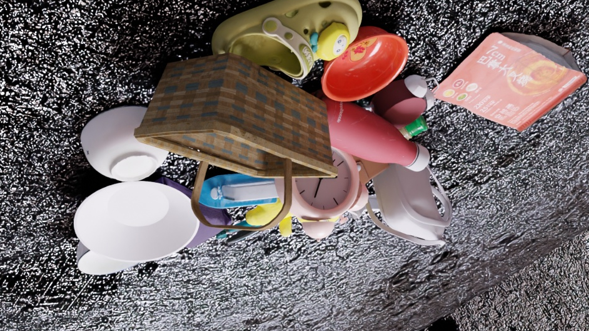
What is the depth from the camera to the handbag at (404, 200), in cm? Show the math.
Edges: (366, 206), (451, 206)
Actual size across the view ≈ 16.7 cm
Size in the image = 451 − 366 = 85 px
Focal length ≈ 570 px
Depth = focal length × actual size / size in the image = 570 × 16.7 / 85 = 112.0 cm
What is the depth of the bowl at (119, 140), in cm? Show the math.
Edges: (105, 111), (139, 180)
Actual size across the view ≈ 10.3 cm
Size in the image = √((139 − 105)² + (180 − 111)²) = 77 px
Depth = focal length × actual size / size in the image = 570 × 10.3 / 77 = 76.2 cm
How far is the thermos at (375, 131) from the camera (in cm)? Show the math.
Edges: (327, 117), (429, 162)
Actual size across the view ≈ 17.5 cm
Size in the image = √((429 − 327)² + (162 − 117)²) = 111 px
Depth = focal length × actual size / size in the image = 570 × 17.5 / 111 = 89.9 cm
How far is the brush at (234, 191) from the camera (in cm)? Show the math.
Edges: (200, 195), (276, 188)
Actual size across the view ≈ 12.5 cm
Size in the image = √((276 − 200)² + (195 − 188)²) = 76 px
Depth = focal length × actual size / size in the image = 570 × 12.5 / 76 = 93.8 cm
